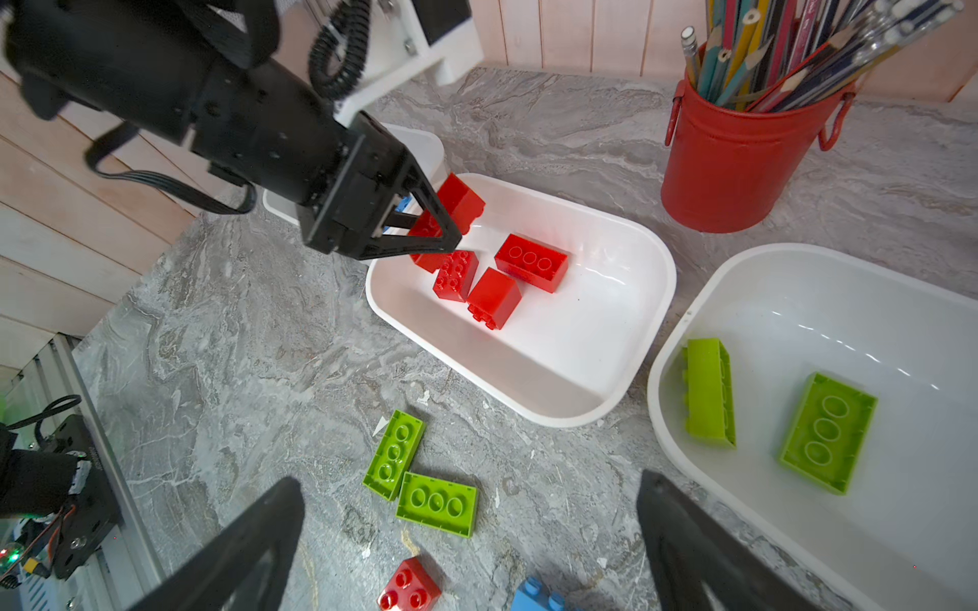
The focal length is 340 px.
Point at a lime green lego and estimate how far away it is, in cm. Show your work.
Location: (826, 434)
Opposite edges: (810, 478), (849, 386)
Apparent size = √((849 − 810)² + (478 − 386)²) = 100 px
Real size ≈ 6.4 cm
Distance from the camera = focal length × real size ÷ apparent size = 340 × 6.4 ÷ 100 = 21.8 cm
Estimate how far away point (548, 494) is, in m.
0.263
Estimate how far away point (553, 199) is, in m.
0.311
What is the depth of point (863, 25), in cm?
16.8
